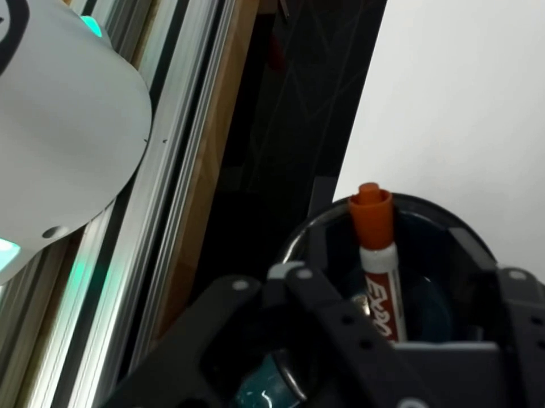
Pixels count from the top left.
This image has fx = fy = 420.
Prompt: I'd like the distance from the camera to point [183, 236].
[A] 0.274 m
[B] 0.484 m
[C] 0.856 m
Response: A

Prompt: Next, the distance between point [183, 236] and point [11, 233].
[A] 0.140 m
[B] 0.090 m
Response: B

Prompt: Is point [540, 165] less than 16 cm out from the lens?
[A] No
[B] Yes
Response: A

